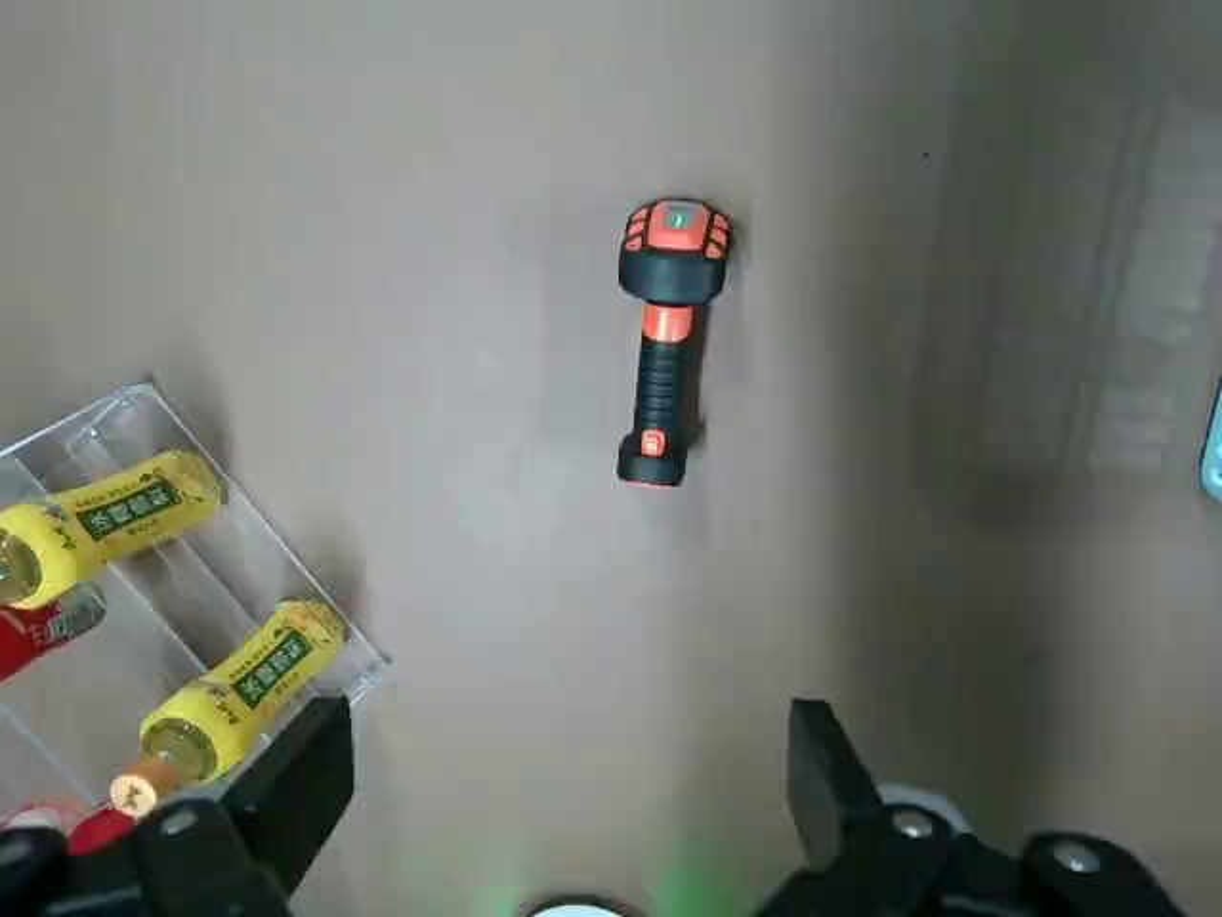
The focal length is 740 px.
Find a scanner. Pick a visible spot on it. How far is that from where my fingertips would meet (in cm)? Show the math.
Where the fingertips would meet: at (575, 709), depth ≈ 15.6 cm
Scanner: at (661, 344), depth ≈ 48.7 cm
Forward = object depth - fingertip depth = 48.7 - 15.6 = 33.1 cm
Right of the fingertips ≈ 3.9 cm
Down from the fingertips ≈ -13.2 cm
Straight-line distance = √(forward² + right² + down²) = √(33.1² + 3.9² + (-13.2)²) = 35.8 cm
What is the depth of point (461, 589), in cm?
62.3
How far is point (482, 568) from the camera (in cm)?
61.6
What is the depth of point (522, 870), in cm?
69.1
